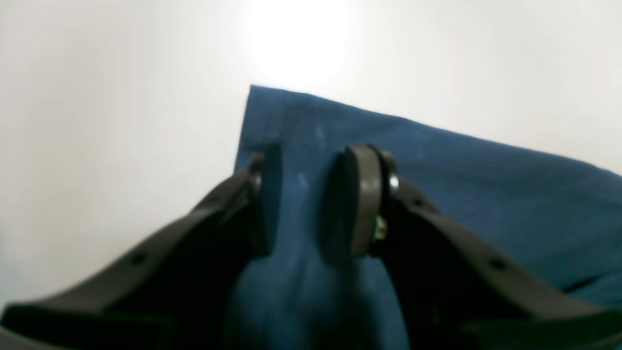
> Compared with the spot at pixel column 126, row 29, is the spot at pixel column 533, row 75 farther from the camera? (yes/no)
yes
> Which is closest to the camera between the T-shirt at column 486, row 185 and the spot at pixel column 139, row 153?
the spot at pixel column 139, row 153
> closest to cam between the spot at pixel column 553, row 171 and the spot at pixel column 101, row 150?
the spot at pixel column 101, row 150
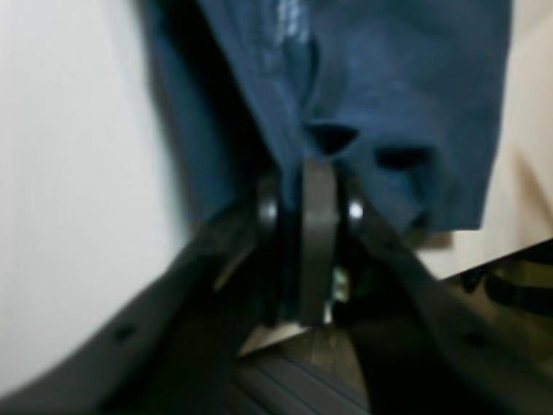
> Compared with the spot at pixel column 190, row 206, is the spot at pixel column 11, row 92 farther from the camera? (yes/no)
no
